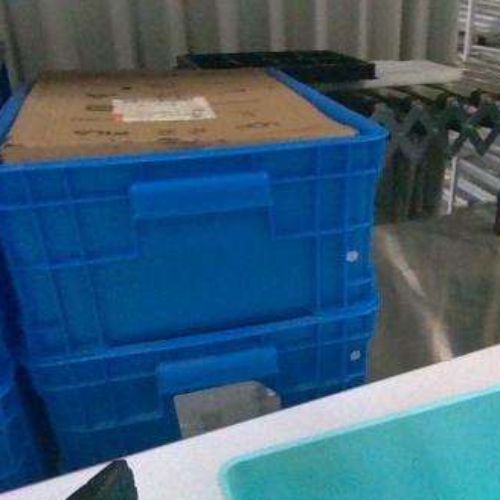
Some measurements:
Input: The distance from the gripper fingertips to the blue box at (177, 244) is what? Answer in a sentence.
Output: Distance is 42.4cm.
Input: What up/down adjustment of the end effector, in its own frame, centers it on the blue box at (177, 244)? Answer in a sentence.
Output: Shift 12.2cm down.
